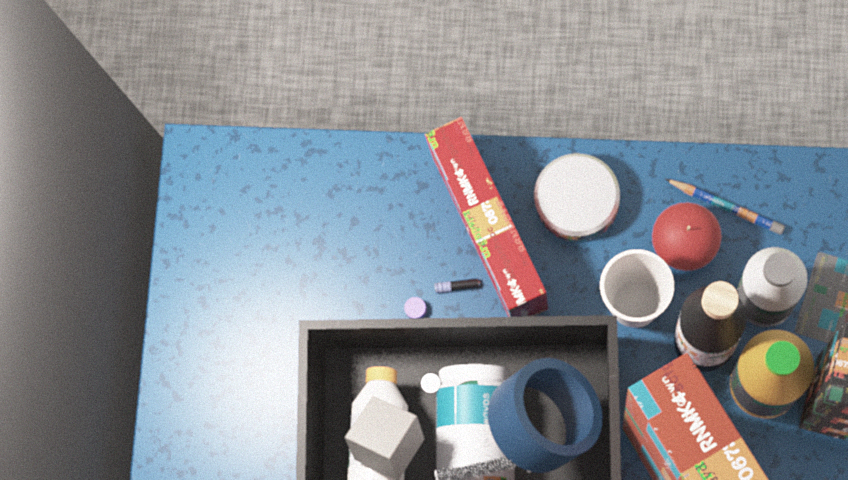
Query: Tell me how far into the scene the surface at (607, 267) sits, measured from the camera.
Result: 1.68 m
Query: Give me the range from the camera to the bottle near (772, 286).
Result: 1.63 m
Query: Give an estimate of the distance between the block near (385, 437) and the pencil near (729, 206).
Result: 0.43 m
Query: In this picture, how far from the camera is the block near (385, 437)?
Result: 1.62 m
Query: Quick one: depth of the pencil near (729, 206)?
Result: 1.77 m
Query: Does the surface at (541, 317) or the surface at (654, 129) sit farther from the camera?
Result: the surface at (654, 129)
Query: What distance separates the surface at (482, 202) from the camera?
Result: 1.71 m
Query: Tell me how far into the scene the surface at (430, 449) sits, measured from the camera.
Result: 1.75 m
